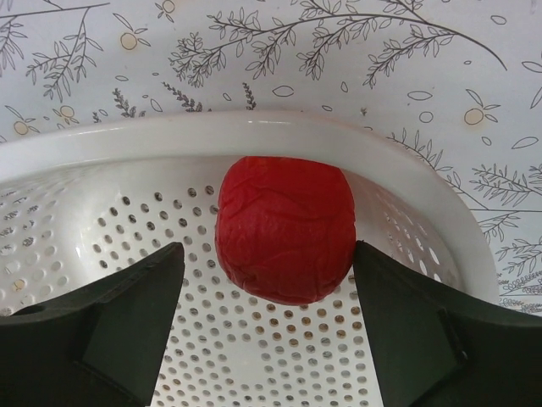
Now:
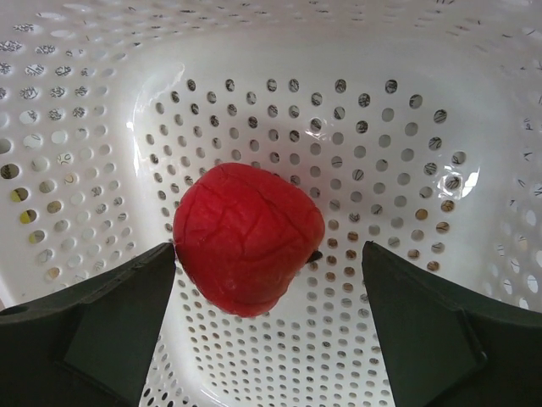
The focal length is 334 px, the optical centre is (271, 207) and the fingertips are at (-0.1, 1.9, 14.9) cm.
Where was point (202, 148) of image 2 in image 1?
[144, 249]
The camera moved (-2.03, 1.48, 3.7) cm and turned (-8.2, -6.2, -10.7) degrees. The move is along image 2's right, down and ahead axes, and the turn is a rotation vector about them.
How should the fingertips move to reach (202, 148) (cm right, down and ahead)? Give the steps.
Match in image 1: (144, 249)
Lens distortion: small
Corrected for the turn = (144, 249) rotated by (8.2, 6.2, 10.7) degrees = (183, 181)
Parallax in y = 181 − 148 = 33 px
Pixels from centre = 181 − 207 = -26 px
Depth = (focal length × move down − pixels from centre × move ahead) ÷ parallax = (334 × 1.48 − (-26) × 3.7) ÷ 33 = (494.32 − (-96.2)) ÷ 33 = 590.52 ÷ 33 = 17.9 cm
Right of the camera = (x − centre x) × depth ÷ focal length = (202 − 271) × 17.9 ÷ 334 = -3.7 cm
Down from the camera = (y − centre y) × depth ÷ focal length = (148 − 207) × 17.9 ÷ 334 = -3.2 cm
From the fingertips = (right, down, depth) − fingertips = (-3.7, -3.2, 17.9) − (-0.1, 1.9, 14.9) = (-3.6, -5.1, 3.0) cm
Between the fingers? no
